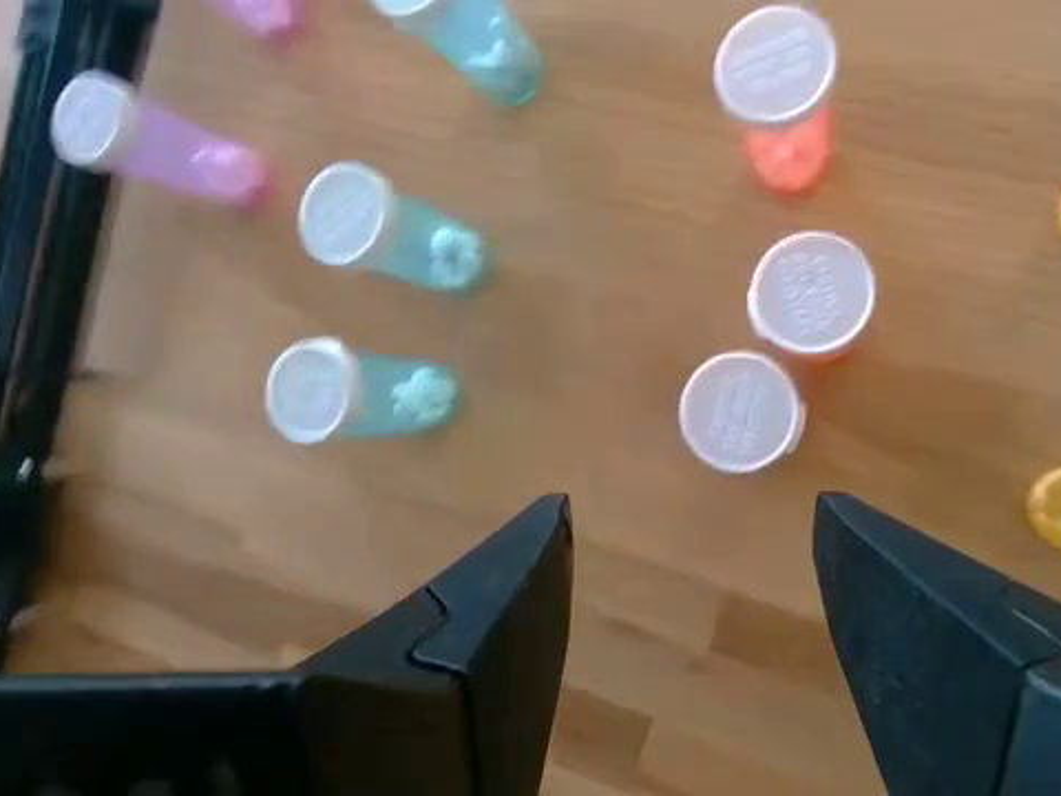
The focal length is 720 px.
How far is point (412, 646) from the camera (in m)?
0.062
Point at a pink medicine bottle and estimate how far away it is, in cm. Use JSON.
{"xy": [779, 54], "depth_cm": 15.5}
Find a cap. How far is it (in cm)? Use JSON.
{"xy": [739, 407], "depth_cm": 15.6}
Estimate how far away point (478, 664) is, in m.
0.060
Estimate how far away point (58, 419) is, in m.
0.490
